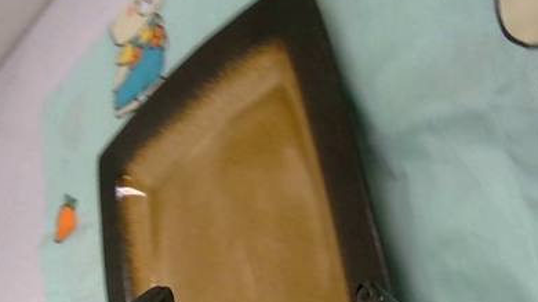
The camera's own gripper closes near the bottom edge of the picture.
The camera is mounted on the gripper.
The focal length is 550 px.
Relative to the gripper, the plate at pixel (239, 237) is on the left.
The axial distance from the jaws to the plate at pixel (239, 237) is 3.5 inches.
